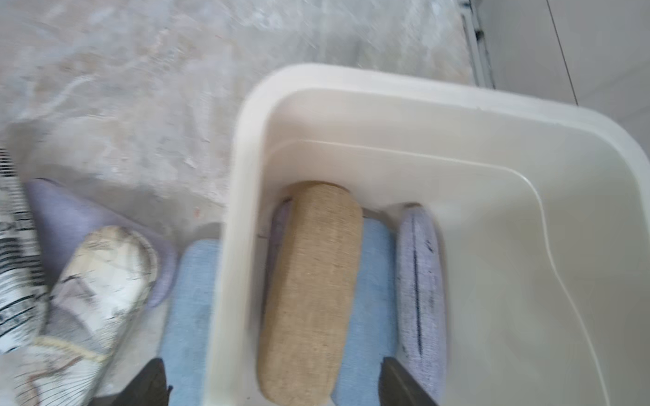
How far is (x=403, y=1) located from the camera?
0.428 meters

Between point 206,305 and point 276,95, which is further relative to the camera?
point 206,305

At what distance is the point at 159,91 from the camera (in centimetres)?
31.3

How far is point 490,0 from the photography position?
47.3 cm

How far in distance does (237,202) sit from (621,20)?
1.329 ft

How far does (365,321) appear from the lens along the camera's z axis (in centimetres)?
27.6

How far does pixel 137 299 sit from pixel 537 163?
285 millimetres

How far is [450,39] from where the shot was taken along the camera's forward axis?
430 mm

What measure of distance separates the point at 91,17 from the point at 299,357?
39.3cm

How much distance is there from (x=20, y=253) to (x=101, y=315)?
0.076 meters

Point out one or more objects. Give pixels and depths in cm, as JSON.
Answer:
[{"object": "cream-white rectangular plastic storage tub", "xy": [222, 307], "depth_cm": 12.5}]

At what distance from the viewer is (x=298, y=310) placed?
0.222m

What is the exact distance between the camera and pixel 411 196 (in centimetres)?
27.9

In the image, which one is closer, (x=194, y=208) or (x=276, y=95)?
(x=276, y=95)

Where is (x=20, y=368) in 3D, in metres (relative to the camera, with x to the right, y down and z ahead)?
(-0.233, 0.119, 0.205)

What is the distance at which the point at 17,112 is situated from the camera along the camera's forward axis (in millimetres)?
266

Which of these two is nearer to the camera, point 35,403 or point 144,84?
point 35,403

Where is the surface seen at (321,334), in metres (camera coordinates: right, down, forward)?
(-0.005, 0.086, 0.227)
